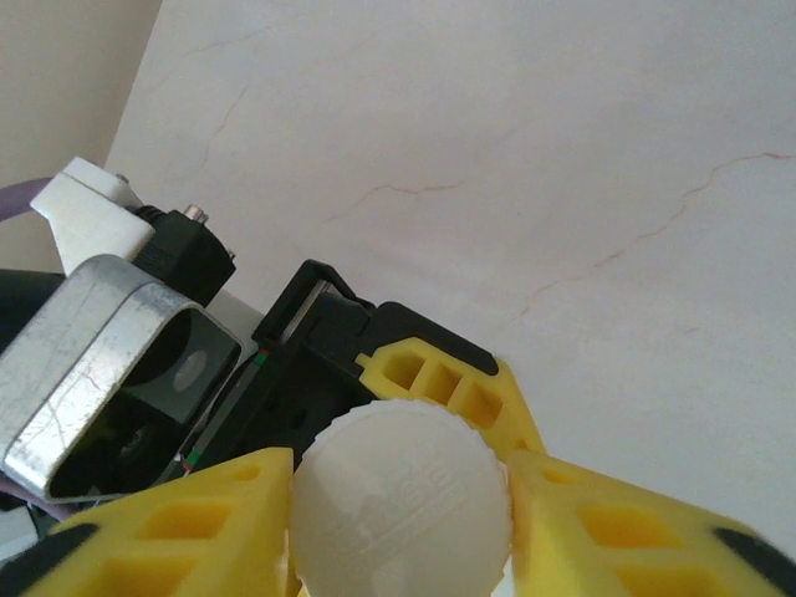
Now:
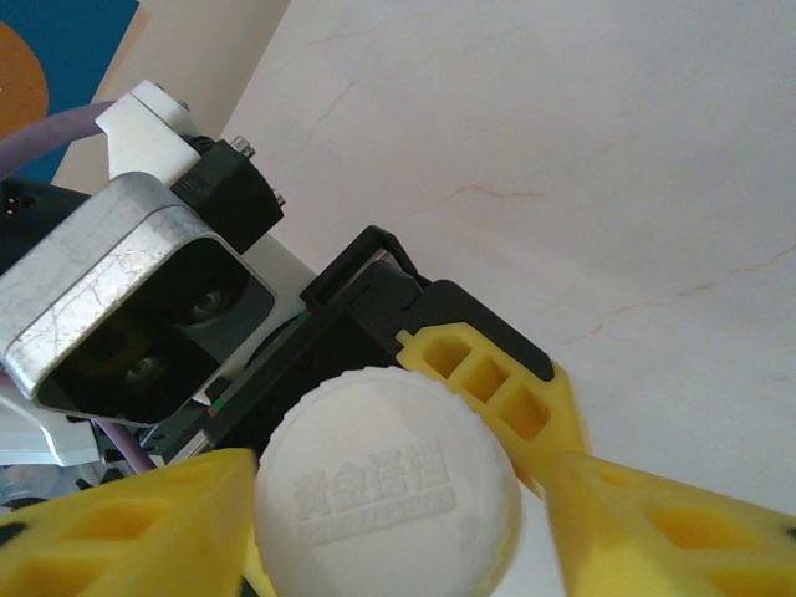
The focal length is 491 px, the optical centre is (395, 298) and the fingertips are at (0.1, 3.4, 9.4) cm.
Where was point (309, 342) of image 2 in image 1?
[273, 381]
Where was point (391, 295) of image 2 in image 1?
[342, 323]
